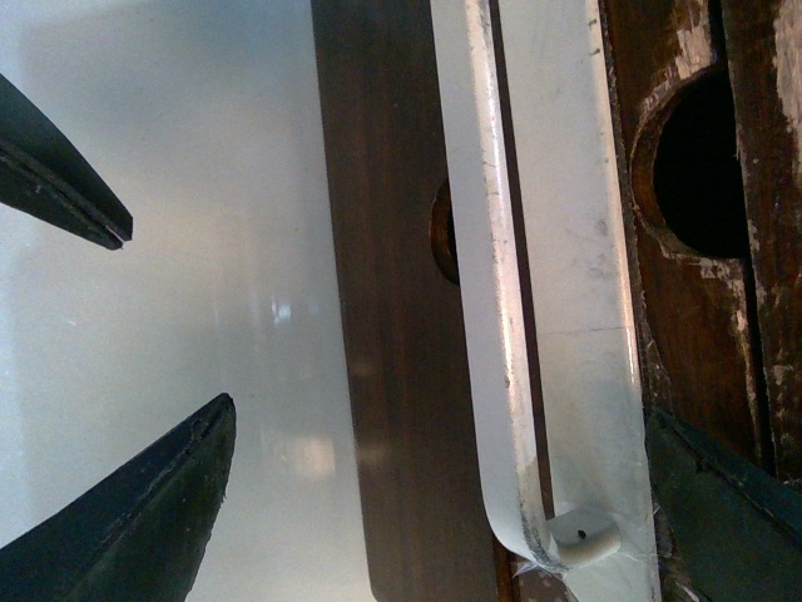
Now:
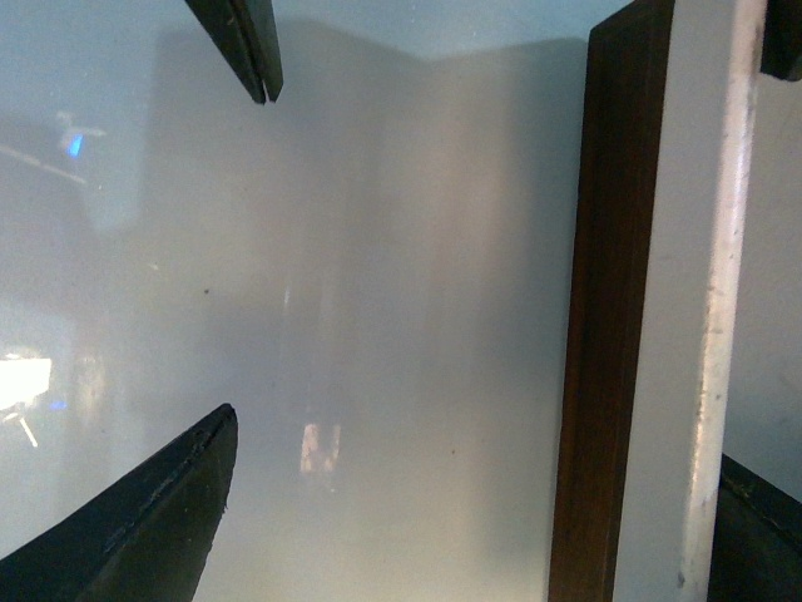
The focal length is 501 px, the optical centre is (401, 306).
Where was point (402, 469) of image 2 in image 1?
[85, 403]
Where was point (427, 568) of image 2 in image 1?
hidden
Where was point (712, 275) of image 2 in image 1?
moved
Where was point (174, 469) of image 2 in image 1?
on the gripper
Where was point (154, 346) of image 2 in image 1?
out of view
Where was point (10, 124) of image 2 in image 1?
out of view
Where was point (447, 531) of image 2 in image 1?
hidden
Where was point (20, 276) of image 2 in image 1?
out of view
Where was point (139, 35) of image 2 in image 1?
out of view
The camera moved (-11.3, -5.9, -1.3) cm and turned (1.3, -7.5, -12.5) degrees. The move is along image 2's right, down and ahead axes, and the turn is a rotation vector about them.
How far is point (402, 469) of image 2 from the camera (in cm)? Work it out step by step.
Match in image 1: (85, 403)
Lens distortion: small
Corrected for the turn = (85, 403) rotated by (-1.3, 7.5, 12.5) degrees = (156, 348)
Shift in x = 156 - 402 = -246 px
Pixels from centre = 156 - 401 = -245 px
Depth = (focal length × move right - pixels from centre × move ahead) / shift = (501 × (-11.3) - (-245) × (-1.3)) / (-246) = (-5661.3 - 318.5) / (-246) = -5979.8 / (-246) = 24.3 cm
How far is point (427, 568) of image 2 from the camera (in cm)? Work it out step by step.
Match in image 1: hidden, so can't triangulate
Depth by eye ≈ 24.3 cm
